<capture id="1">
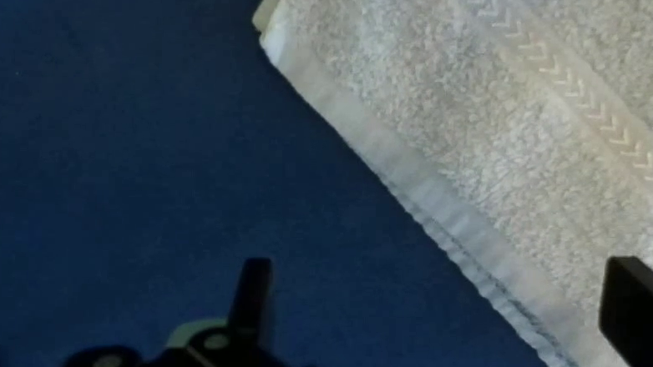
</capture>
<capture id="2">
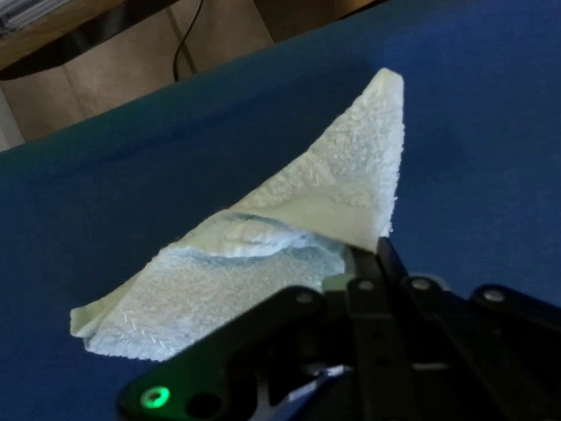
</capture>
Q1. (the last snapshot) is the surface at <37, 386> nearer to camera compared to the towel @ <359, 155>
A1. nope

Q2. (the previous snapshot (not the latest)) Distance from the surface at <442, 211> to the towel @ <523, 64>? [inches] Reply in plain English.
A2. Just about 2.4 inches.

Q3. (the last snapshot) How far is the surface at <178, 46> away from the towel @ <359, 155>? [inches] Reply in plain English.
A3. It comes to 44.3 inches.

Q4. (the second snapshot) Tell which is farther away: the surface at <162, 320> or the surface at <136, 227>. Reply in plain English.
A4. The surface at <136, 227> is deeper.

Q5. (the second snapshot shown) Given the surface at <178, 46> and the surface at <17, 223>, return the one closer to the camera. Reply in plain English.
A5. The surface at <17, 223> is nearer.

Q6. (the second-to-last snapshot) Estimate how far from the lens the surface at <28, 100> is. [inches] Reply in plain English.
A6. About 9.7 inches.

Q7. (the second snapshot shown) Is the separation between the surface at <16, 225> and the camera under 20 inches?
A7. yep

